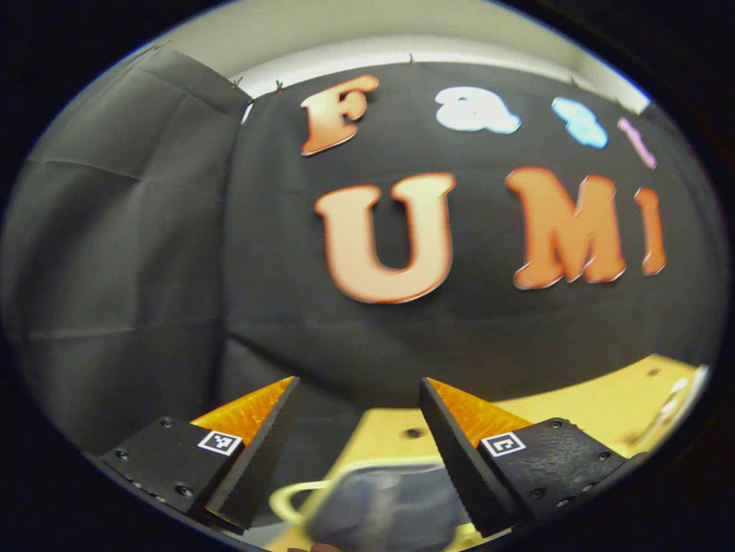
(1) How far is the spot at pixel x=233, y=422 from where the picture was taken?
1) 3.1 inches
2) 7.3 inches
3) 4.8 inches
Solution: 1)
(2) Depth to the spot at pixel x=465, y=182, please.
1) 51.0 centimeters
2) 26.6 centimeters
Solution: 1)
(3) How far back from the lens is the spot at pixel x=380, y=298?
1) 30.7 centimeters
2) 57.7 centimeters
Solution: 2)
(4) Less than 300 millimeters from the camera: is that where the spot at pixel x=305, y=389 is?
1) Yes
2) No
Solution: 2)
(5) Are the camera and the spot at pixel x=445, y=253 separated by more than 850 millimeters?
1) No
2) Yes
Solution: 1)
